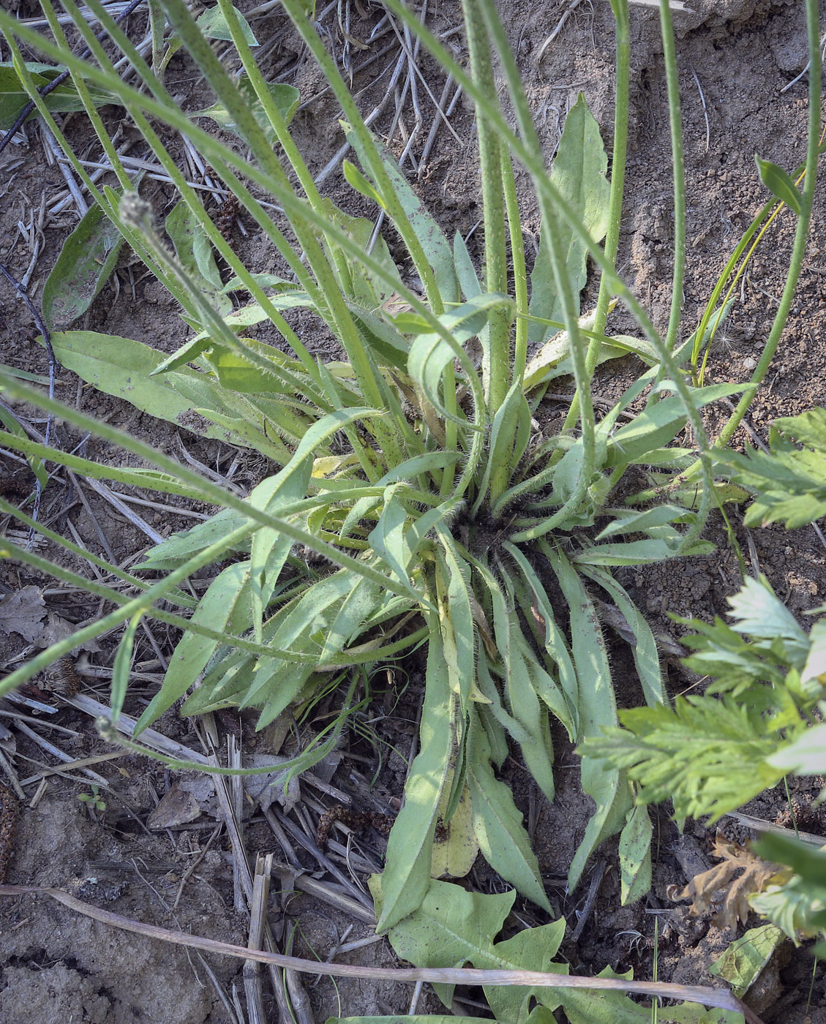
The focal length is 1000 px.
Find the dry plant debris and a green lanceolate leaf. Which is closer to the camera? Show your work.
Dry plant debris: pixel (726, 883), depth ~ 32.0 cm
Green lanceolate leaf: pixel (591, 713), depth ~ 35.7 cm
Comparison: 32.0 < 35.7
Answer: dry plant debris
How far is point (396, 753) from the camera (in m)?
0.40
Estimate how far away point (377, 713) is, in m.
0.41
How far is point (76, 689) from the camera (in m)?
0.41
